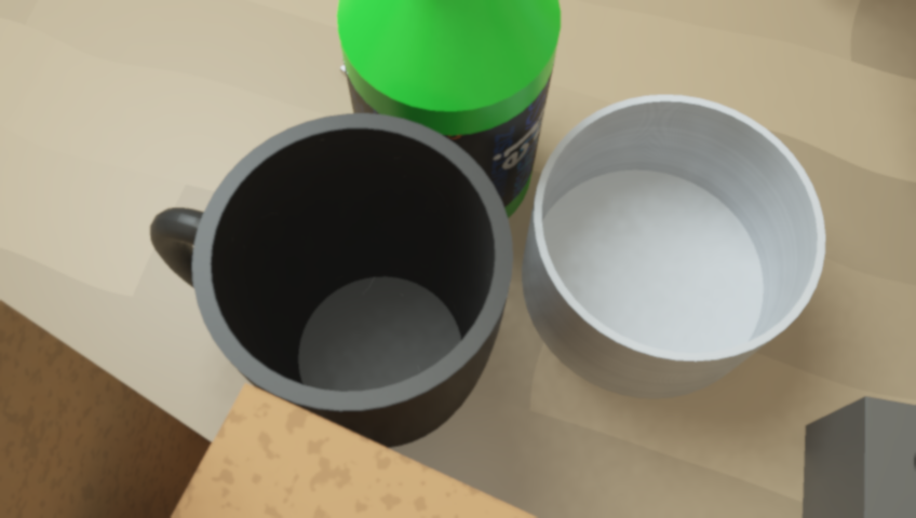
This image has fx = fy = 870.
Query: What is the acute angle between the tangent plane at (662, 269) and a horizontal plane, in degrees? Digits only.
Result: 0
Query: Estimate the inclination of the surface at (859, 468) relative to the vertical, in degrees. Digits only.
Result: 0
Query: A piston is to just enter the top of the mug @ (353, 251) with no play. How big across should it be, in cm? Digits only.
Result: 7.2
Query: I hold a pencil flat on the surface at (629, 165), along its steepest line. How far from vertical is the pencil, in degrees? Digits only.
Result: 2
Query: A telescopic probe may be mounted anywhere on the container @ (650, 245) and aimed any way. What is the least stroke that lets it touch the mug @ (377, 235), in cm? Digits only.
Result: 1.7
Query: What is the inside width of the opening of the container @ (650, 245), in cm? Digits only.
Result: 8.8
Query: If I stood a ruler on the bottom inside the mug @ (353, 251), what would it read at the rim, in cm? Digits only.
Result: 9.8
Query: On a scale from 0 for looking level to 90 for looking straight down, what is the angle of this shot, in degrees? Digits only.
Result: 69
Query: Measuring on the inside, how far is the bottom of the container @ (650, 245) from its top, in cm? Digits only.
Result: 5.0
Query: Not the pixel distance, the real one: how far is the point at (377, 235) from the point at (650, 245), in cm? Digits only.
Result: 10.6
